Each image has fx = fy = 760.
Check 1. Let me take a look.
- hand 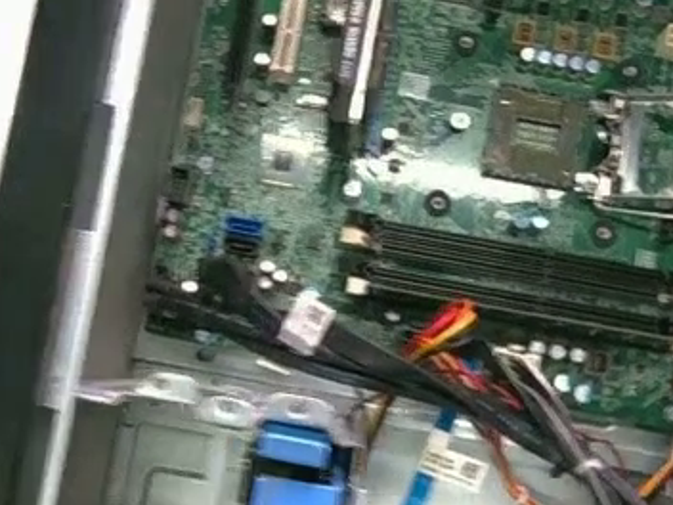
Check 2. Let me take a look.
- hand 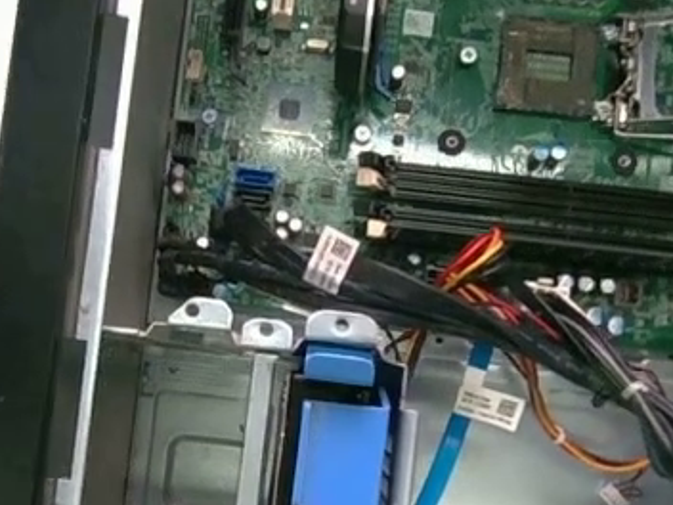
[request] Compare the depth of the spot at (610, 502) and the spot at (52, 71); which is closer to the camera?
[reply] spot at (52, 71)
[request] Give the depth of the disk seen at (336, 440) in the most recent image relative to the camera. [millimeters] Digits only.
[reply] 180
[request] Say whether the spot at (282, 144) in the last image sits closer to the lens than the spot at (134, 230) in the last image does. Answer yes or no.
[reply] no
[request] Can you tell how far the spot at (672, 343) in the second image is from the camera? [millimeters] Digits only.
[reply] 330
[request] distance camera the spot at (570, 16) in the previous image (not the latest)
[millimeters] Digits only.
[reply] 362
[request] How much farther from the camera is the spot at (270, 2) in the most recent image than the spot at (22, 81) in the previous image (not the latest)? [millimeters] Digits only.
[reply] 154
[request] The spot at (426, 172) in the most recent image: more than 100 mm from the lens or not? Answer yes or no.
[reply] yes
